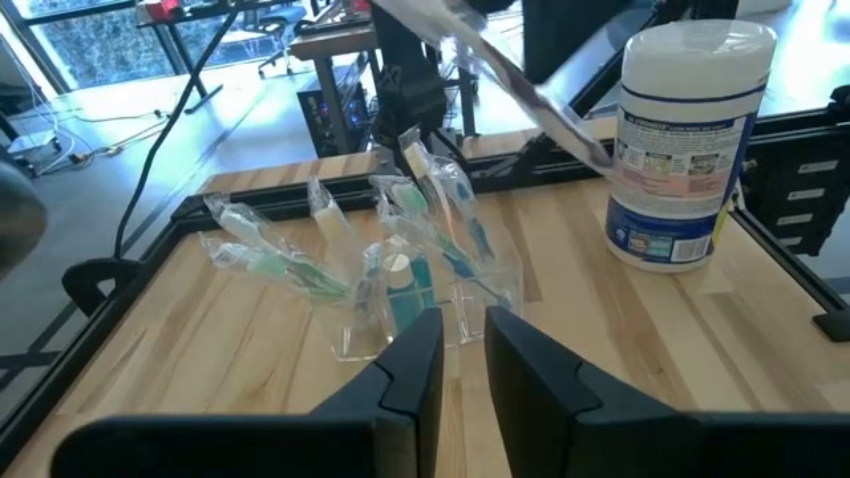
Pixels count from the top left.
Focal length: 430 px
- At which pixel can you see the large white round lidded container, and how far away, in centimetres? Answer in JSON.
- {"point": [691, 133], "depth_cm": 34}
